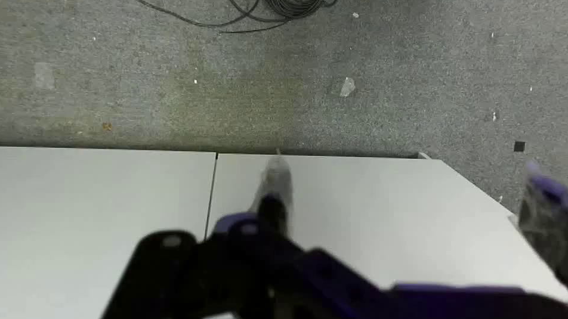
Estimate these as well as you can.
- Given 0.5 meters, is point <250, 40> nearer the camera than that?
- nope
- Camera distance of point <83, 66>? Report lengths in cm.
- about 113.0 centimeters
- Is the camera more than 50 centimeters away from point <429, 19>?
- yep
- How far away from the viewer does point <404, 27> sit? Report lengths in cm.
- about 121.8 centimeters
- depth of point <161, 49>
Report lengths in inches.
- about 44.8 inches
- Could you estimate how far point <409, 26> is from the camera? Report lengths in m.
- about 1.219 meters
